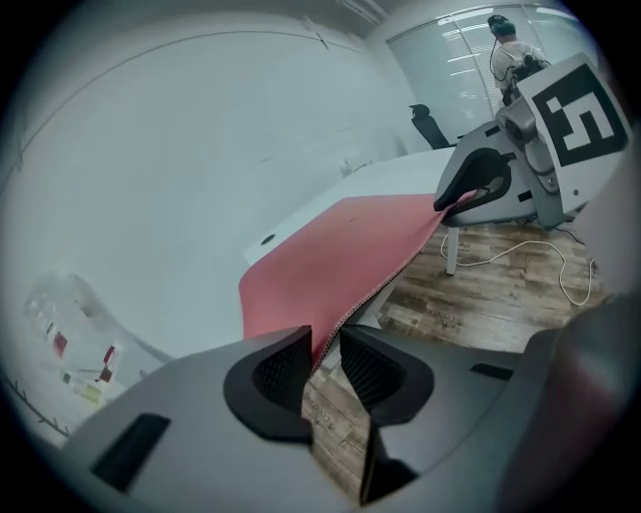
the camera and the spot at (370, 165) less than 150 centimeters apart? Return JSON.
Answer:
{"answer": true}
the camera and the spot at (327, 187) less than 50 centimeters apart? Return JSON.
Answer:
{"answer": false}
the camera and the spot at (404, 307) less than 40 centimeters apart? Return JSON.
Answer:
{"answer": false}
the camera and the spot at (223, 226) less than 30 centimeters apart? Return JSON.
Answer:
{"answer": false}
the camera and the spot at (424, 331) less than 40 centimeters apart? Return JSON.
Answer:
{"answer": false}
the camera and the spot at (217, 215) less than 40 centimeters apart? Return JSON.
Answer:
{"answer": false}
